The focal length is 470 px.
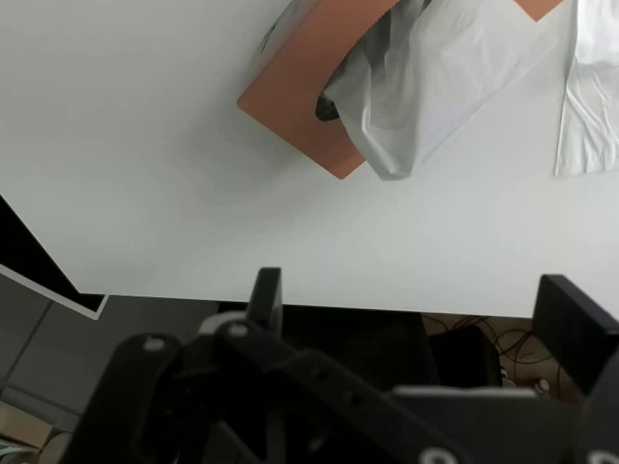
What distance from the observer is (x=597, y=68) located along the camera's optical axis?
447mm

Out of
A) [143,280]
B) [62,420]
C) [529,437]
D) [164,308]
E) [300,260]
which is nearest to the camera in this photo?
[529,437]

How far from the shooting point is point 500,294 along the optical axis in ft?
2.46

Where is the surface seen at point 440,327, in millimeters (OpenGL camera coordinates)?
(652, -475, -2341)

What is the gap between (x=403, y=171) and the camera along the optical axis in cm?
26.2

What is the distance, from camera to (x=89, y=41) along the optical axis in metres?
0.51

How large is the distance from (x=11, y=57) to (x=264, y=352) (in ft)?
1.94

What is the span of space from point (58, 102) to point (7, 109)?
0.08m

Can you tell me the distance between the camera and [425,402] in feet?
0.30

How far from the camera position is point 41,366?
1.40m

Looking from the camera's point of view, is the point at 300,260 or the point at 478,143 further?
the point at 300,260

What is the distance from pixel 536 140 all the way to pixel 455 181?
102 mm

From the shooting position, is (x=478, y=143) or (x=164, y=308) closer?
(x=478, y=143)

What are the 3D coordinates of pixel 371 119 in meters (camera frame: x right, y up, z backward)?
(0.038, 0.069, -0.290)

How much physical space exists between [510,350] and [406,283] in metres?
1.75

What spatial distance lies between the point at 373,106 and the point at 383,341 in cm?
69.1

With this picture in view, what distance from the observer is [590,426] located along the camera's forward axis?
0.07 meters

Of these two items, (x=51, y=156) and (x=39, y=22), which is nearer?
(x=39, y=22)

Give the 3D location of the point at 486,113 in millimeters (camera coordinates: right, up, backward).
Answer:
(191, 129, -507)

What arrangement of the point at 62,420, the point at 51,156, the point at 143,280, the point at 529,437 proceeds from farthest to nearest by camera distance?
the point at 62,420 → the point at 143,280 → the point at 51,156 → the point at 529,437

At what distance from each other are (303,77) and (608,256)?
532 millimetres

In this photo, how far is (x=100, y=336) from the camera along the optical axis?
1554 millimetres

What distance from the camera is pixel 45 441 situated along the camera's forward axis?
1.29 metres
